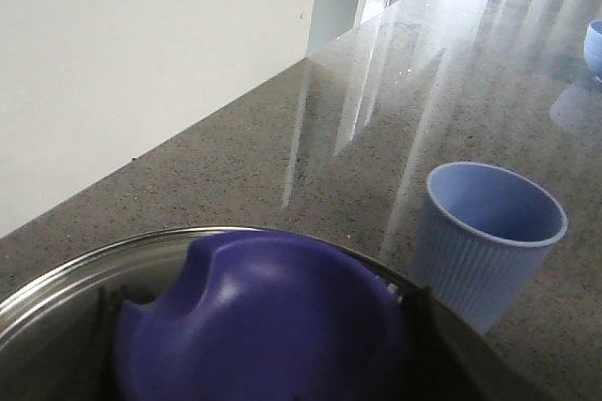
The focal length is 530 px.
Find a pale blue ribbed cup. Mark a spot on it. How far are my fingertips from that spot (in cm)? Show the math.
Where the fingertips would meet: at (267, 326), depth ≈ 11.6 cm
Pale blue ribbed cup: at (462, 230), depth ≈ 30.0 cm
Forward = object depth - fingertip depth = 30.0 - 11.6 = 18.4 cm
Right of the fingertips ≈ 11.0 cm
Down from the fingertips ≈ -0.2 cm
Total distance = sqrt(forward^2 + right^2 + down^2) = sqrt(18.4^2 + 11.0^2 + (-0.2)^2) = 21.4 cm
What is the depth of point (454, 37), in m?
0.90
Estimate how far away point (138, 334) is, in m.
0.10
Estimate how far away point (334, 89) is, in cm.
68.2
